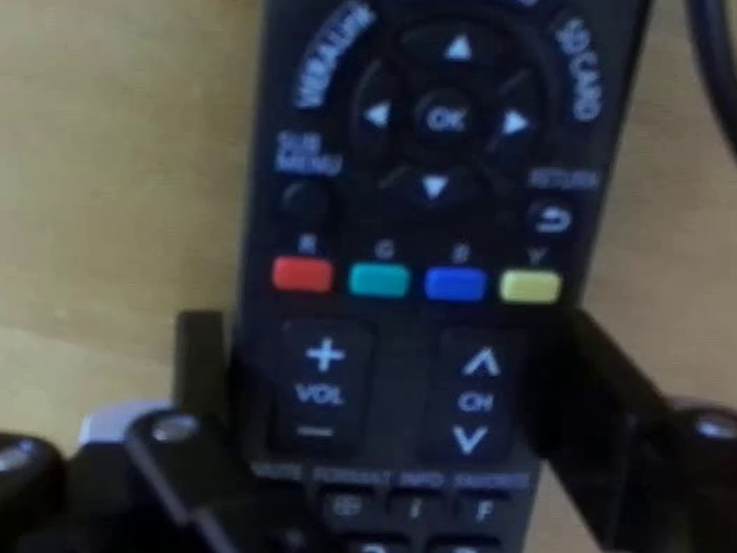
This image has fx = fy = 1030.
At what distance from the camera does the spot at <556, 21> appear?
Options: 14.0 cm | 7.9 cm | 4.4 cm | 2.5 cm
14.0 cm
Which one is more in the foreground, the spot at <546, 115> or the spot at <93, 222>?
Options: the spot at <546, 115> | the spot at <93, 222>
the spot at <546, 115>
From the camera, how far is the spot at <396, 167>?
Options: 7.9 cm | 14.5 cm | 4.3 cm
14.5 cm
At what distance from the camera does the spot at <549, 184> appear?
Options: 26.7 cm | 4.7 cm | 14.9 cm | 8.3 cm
14.9 cm
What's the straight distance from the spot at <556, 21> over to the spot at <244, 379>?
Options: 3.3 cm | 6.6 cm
6.6 cm
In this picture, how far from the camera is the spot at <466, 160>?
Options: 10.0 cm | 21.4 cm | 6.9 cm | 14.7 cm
14.7 cm
